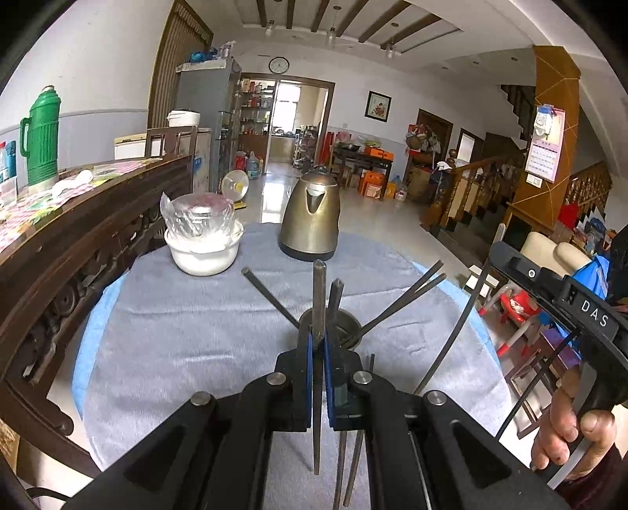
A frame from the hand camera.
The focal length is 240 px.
> Need depth of the spot at pixel (223,131) from the camera.
around 251.2 cm
> What is the depth value of the spot at pixel (417,184)?
around 396.4 cm
> Distance from camera to the spot at pixel (246,71) minus distance to the spot at pixel (164,411): what is it?
around 285.0 cm
> distance camera the spot at pixel (402,399)
around 6.9 cm
